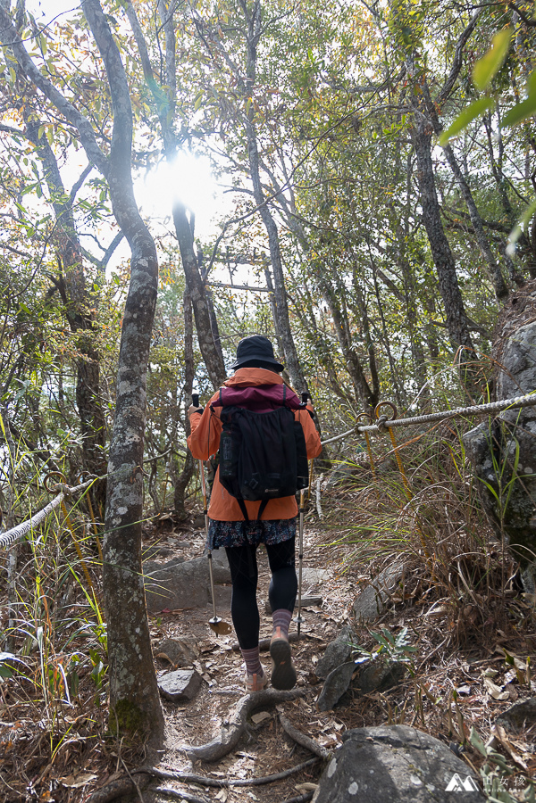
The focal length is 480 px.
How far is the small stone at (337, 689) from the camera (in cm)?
265.8
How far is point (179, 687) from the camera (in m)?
3.02
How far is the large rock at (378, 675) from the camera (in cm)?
251.7
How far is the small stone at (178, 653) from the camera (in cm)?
347.9
